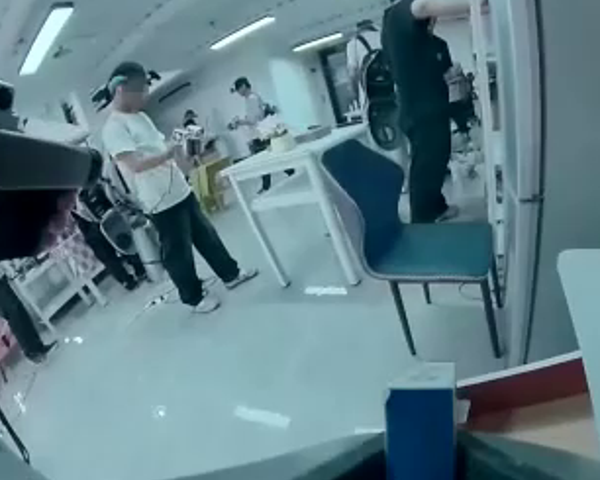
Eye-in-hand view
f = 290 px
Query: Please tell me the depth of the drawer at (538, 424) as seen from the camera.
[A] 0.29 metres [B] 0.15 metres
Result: A
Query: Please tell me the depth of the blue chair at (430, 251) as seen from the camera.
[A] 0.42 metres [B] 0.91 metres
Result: B
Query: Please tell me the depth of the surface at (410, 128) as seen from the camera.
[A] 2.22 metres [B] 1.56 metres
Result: B
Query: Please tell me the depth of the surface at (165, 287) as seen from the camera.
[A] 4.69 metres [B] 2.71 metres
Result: B
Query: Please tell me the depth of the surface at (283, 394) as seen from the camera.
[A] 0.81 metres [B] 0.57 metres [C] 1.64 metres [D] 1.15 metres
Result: D
